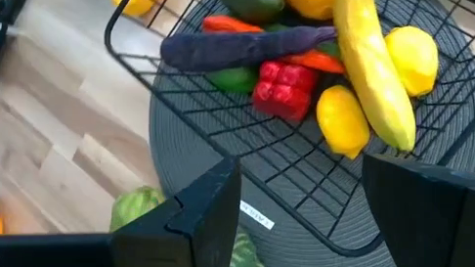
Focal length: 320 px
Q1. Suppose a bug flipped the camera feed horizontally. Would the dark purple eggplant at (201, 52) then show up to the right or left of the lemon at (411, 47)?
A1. Right

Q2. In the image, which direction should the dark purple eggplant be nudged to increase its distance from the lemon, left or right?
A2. Left

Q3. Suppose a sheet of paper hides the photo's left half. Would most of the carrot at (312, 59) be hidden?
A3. No

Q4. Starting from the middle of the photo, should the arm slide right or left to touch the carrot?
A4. Right

